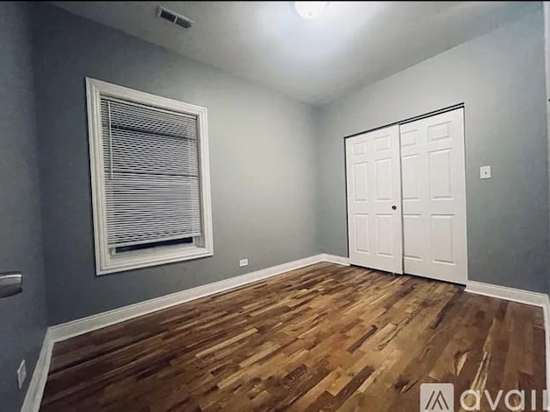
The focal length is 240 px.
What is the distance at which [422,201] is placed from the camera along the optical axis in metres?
2.90

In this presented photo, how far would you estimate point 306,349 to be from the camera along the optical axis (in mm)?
1591

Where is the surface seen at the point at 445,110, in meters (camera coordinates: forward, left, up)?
(2.63, -1.90, 1.07)

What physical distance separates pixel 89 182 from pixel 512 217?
12.5 ft

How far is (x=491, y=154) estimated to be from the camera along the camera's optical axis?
2306 millimetres

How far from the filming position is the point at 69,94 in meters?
1.91

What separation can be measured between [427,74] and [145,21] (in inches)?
122

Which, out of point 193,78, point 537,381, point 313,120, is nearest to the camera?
point 537,381

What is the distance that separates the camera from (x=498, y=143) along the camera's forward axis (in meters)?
2.25

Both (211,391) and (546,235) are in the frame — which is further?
(546,235)

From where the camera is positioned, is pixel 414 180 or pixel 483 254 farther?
pixel 414 180

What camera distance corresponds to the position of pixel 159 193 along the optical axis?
241cm

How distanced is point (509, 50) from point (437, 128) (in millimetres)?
828

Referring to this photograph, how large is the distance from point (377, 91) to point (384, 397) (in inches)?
130

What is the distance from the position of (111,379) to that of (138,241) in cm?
115

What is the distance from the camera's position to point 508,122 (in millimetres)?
2190

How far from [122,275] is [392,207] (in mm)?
3189

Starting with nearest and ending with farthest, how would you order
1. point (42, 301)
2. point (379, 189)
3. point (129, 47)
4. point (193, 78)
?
point (42, 301) → point (129, 47) → point (193, 78) → point (379, 189)

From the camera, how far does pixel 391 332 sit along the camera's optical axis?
1749mm

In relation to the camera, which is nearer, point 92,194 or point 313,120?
point 92,194

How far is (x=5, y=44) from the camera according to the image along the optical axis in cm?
113

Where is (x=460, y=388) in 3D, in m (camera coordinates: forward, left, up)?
(1.21, -0.95, -0.94)

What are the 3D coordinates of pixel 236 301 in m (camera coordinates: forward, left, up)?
(2.45, 0.40, -0.99)
